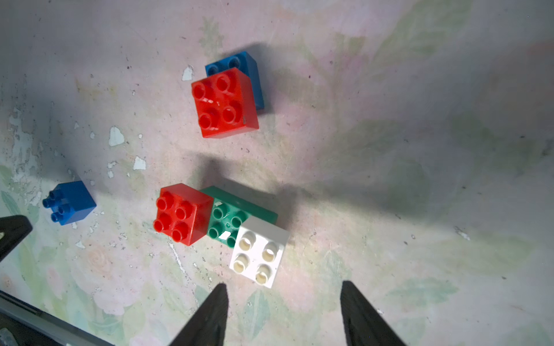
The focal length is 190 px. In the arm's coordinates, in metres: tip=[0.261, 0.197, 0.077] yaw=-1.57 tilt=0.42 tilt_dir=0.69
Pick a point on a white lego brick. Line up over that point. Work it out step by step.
White lego brick: pixel (262, 239)
Where the gripper would land: (302, 232)
Offset right in the picture ≈ -0.019 m
Offset up in the picture ≈ 0.008 m, ignoring height (the point only appears below the landing spot because of the viewpoint)
Picture right, in the arm's axes = (cos(yaw), sin(yaw)) = (cos(-1.57), sin(-1.57)) = (0.001, -1.000)
Picture up, in the arm's axes = (-sin(yaw), cos(yaw)) = (1.000, 0.001)
Move = offset right × picture right + offset up × picture up = -0.019 × (0.001, -1.000) + 0.008 × (1.000, 0.001) = (0.008, 0.019) m
Target = tip + move = (0.261, 0.197) + (0.008, 0.019) = (0.269, 0.216) m
Length of the move = √(0.008² + 0.019²) = 0.021 m
Lined up to begin with (within 0.02 m)? 0.021 ≥ 0.02, so no
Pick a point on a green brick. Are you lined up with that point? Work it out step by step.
Green brick: pixel (231, 209)
Where the gripper would land: (302, 232)
Offset right in the picture ≈ -0.051 m
Offset up in the picture ≈ 0.019 m
Picture right, in the arm's axes = (cos(yaw), sin(yaw)) = (cos(-1.57), sin(-1.57)) = (0.001, -1.000)
Picture up, in the arm's axes = (-sin(yaw), cos(yaw)) = (1.000, 0.001)
Move = offset right × picture right + offset up × picture up = -0.051 × (0.001, -1.000) + 0.019 × (1.000, 0.001) = (0.019, 0.051) m
Target = tip + move = (0.261, 0.197) + (0.019, 0.051) = (0.280, 0.248) m
Length of the move = √(0.019² + 0.051²) = 0.054 m
Lined up (within 0.02 m)? 0.054 ≥ 0.02, so no
